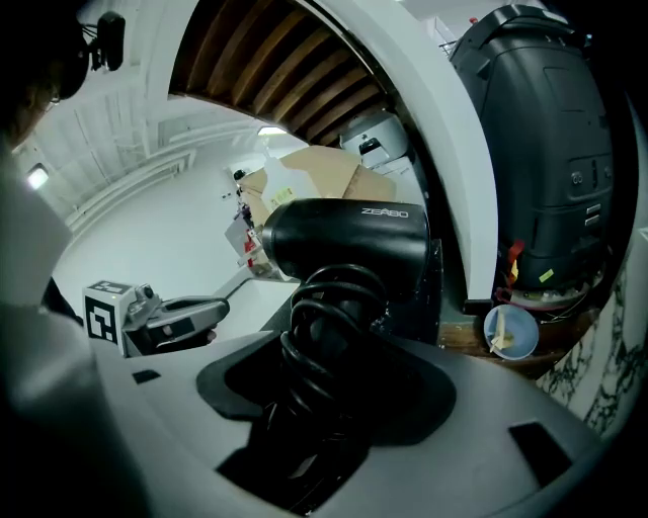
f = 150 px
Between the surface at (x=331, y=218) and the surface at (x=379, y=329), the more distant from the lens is the surface at (x=379, y=329).
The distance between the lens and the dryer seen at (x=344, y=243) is 0.095 meters.
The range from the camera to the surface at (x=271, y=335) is 0.078 meters.
